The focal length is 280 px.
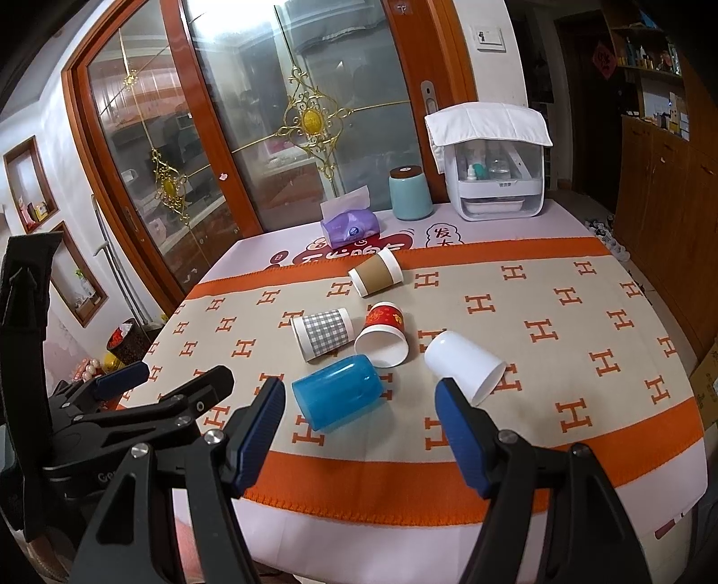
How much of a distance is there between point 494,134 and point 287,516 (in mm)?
758

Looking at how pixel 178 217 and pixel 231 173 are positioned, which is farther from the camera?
pixel 178 217

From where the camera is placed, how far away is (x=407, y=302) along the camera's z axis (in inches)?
18.69

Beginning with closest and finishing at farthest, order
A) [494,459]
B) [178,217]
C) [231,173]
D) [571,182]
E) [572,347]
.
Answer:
1. [494,459]
2. [572,347]
3. [231,173]
4. [178,217]
5. [571,182]

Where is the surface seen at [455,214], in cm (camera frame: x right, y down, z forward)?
(26.2, -26.0, 68.8)

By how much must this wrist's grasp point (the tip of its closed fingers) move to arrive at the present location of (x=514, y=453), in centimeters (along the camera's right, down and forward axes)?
(4.7, 0.8, -6.3)

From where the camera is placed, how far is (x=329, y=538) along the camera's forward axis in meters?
0.221

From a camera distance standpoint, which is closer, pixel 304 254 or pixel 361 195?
pixel 361 195

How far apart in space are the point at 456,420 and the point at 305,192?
0.895m

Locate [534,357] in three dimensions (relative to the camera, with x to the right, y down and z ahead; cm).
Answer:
(24.5, 6.8, 32.4)

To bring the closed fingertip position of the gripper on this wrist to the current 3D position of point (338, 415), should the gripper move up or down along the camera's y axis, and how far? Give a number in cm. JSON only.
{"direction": "down", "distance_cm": 9.2}

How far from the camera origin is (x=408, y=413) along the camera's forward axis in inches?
12.68

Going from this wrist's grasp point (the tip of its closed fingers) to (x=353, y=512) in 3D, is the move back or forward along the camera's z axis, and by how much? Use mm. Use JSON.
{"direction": "forward", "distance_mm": 112}

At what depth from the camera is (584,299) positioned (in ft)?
1.194

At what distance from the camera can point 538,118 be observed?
42.5 cm

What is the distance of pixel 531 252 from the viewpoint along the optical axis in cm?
49.1

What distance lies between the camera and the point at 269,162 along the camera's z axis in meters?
0.774

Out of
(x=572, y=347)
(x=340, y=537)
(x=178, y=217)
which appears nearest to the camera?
(x=340, y=537)

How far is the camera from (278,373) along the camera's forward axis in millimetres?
420

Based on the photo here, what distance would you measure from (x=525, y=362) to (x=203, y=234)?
1268mm

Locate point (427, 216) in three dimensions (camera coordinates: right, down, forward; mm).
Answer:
(186, -253, 708)

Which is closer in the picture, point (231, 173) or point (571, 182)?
point (231, 173)

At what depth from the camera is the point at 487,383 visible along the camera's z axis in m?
0.291

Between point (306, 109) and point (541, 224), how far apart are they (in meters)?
0.729

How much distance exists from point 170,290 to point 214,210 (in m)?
0.607

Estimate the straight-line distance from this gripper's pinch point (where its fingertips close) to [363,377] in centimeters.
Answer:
19.6

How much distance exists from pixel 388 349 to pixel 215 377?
275 millimetres
